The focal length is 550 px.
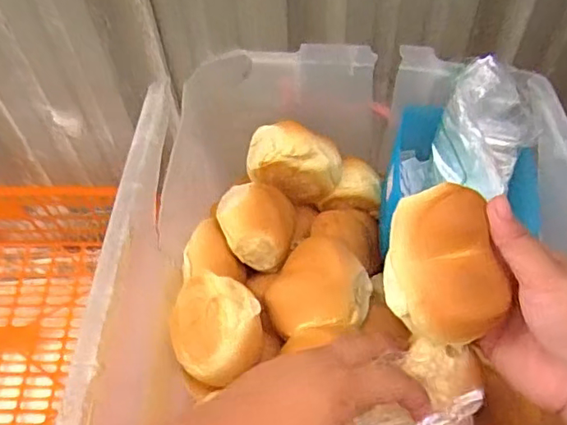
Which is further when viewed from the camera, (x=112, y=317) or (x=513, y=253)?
(x=112, y=317)

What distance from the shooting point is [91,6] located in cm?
57.8

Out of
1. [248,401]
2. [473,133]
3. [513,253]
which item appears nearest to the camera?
[248,401]

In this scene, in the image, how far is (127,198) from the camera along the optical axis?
0.409 meters

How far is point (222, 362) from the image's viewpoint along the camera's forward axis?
0.396 meters

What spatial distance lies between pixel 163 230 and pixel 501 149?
11.37 inches

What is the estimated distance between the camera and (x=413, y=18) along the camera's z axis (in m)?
0.612

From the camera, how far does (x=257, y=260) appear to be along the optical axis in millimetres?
460

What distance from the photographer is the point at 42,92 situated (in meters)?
0.663

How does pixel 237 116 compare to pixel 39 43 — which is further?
pixel 39 43

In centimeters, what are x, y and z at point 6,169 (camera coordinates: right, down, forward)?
(-39.6, -6.2, 79.3)

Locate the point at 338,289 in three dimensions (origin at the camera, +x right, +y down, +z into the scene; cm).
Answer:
(4.1, 5.8, 41.5)

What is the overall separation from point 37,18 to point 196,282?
14.01 inches

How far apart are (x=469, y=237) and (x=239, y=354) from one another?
0.186 meters

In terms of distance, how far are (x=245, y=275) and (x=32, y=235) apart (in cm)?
47.0

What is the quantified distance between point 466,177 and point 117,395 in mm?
304

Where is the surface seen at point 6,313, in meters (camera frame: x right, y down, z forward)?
(-0.385, 0.141, 0.770)

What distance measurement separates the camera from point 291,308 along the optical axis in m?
0.420

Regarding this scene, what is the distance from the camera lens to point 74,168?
80.1 cm

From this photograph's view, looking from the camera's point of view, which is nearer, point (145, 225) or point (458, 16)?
point (145, 225)

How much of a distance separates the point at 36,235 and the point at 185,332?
1.574ft

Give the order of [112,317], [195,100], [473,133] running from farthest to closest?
[195,100] → [473,133] → [112,317]

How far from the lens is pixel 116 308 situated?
371 millimetres
